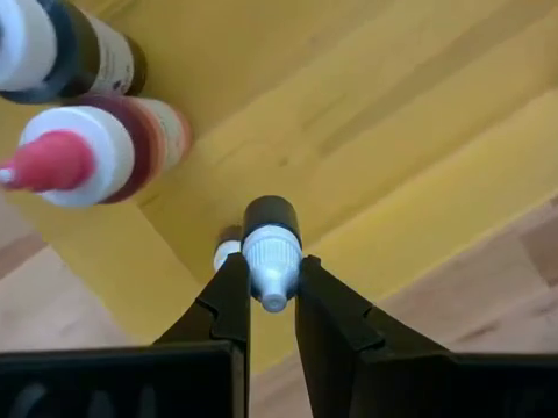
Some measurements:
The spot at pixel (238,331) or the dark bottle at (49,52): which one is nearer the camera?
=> the spot at pixel (238,331)
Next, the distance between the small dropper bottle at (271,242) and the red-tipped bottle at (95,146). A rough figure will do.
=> 5cm
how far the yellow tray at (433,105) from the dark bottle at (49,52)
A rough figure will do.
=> 17cm
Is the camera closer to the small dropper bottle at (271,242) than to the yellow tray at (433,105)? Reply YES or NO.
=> YES
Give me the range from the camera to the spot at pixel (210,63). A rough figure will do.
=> 18cm
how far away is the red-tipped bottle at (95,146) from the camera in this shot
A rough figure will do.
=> 9cm
